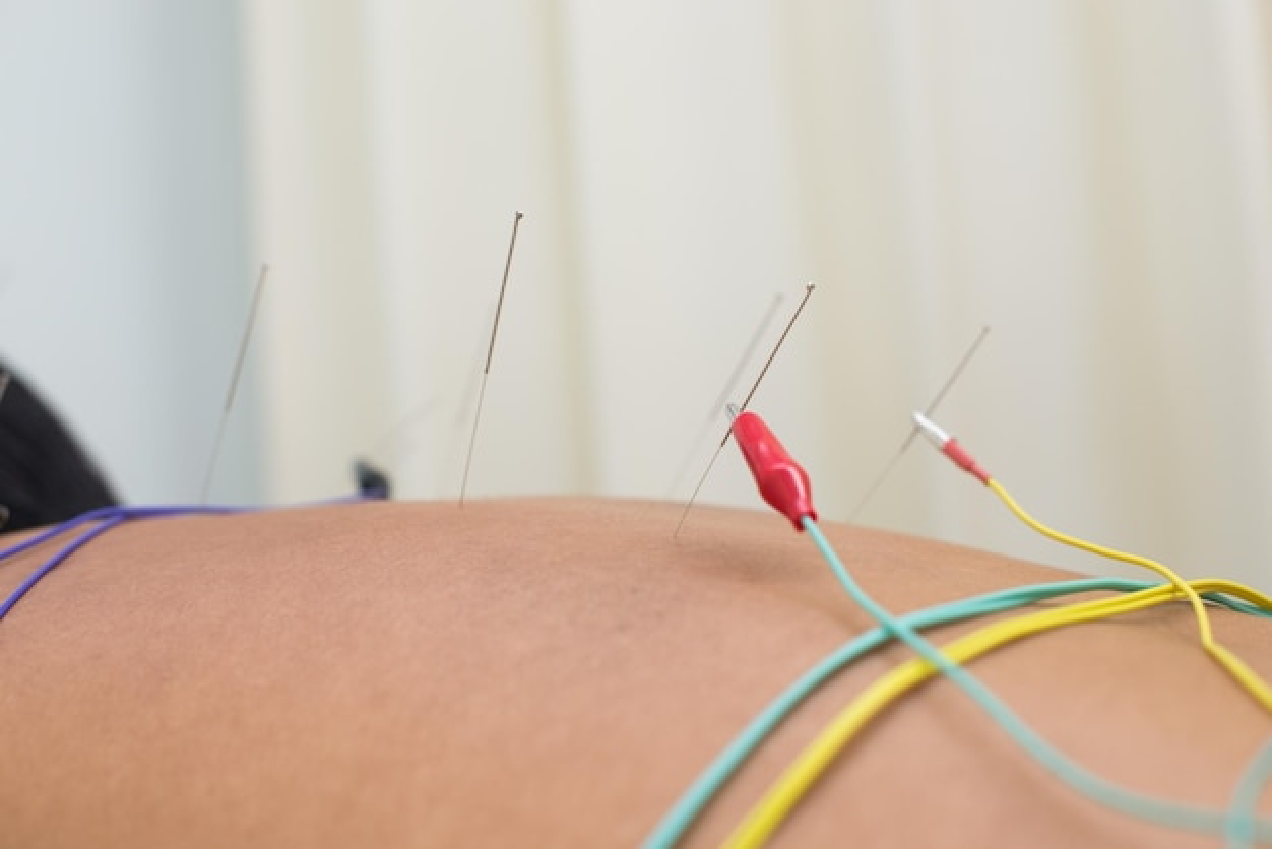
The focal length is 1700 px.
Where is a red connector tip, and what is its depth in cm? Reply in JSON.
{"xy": [775, 470], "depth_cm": 24.2}
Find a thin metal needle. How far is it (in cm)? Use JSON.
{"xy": [488, 356], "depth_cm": 30.9}
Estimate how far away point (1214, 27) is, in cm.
35.9
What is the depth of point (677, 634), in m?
0.229
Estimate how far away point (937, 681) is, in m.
0.215
